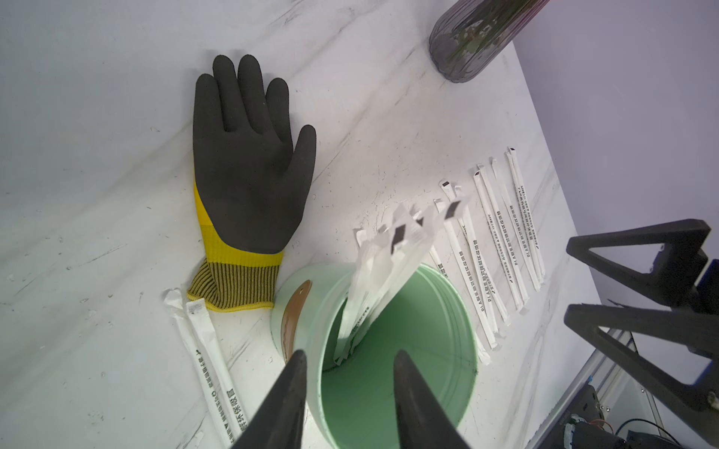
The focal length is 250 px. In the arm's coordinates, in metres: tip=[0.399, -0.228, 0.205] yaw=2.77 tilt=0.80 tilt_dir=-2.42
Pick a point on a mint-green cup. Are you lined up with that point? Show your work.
Mint-green cup: at (423, 324)
Going straight down, the gripper lands at: (323, 343)
Gap right in the image ≈ 0.100 m
Gap up in the image ≈ -0.004 m
Image right, in the arm's axes = (cos(yaw), sin(yaw)) = (cos(2.77), sin(2.77)) = (-0.932, 0.363)
Image up, in the arm's axes = (-sin(yaw), cos(yaw)) = (-0.363, -0.932)
Move = gap right · image right + gap up · image up = 0.100 · (-0.932, 0.363) + (-0.004) · (-0.363, -0.932) = (-0.092, 0.040) m
New position = tip + move = (0.399, -0.228) + (-0.092, 0.040) = (0.307, -0.188) m
Distance to move = √((-0.092)² + 0.040²) = 0.100 m
Lined up (within 0.02 m)? 0.100 ≥ 0.02, so no
